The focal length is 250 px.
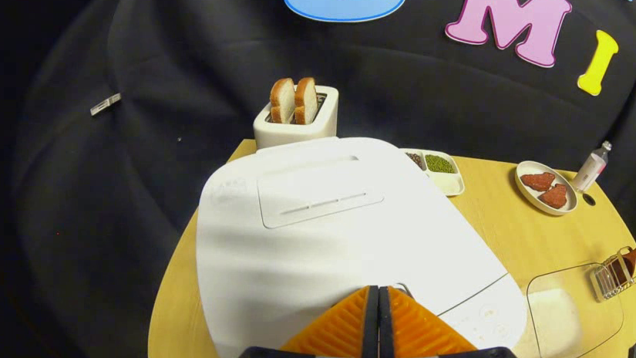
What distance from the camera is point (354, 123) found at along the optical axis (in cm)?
60.3

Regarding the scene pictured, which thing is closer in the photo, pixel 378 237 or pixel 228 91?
pixel 378 237

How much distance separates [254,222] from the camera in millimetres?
204

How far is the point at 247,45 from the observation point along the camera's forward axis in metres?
0.479

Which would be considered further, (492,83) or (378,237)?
(492,83)

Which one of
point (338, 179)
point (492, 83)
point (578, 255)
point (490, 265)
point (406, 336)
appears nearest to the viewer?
point (406, 336)

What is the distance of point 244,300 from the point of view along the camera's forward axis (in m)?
0.150

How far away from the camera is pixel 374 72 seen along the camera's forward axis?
19.98 inches

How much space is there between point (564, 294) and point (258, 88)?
32.33 inches

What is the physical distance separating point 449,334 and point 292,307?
101 millimetres

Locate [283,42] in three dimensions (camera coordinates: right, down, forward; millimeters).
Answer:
(-97, -343, 474)

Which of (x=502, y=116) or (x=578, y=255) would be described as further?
(x=502, y=116)

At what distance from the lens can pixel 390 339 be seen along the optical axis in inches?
3.21

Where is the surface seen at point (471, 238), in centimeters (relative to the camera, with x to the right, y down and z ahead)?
(12.2, 5.6, 16.6)

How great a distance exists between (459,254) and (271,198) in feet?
0.553

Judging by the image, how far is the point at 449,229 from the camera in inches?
6.94

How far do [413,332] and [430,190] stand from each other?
0.158 meters

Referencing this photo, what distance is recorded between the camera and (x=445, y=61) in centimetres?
46.3

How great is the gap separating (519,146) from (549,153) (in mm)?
120

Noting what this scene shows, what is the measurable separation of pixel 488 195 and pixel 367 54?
1.488 ft

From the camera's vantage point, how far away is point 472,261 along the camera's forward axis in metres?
0.151

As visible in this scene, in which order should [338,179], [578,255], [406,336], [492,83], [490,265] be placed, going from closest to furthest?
[406,336] → [490,265] → [338,179] → [578,255] → [492,83]

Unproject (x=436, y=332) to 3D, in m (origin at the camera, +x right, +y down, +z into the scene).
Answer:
(0.048, 0.079, 0.081)
